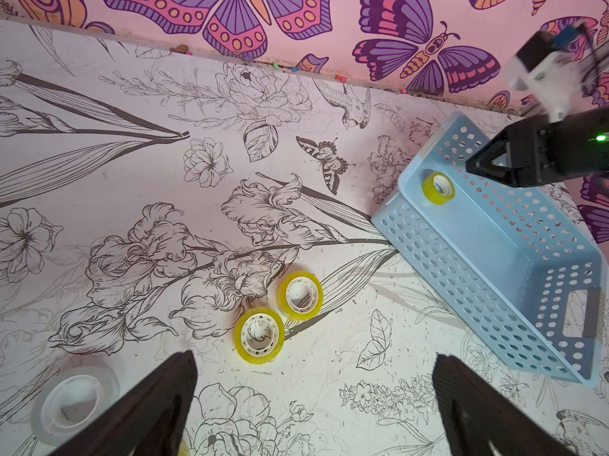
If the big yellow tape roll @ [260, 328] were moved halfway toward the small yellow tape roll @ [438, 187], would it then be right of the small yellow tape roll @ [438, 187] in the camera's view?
no
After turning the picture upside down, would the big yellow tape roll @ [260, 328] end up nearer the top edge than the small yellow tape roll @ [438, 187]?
yes
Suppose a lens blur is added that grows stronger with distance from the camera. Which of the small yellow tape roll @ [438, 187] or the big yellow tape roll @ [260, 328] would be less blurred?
the big yellow tape roll
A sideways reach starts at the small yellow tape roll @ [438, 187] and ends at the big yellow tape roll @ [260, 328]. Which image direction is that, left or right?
left
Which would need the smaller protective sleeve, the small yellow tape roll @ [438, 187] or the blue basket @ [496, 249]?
the small yellow tape roll
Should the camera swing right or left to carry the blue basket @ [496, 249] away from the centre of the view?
left
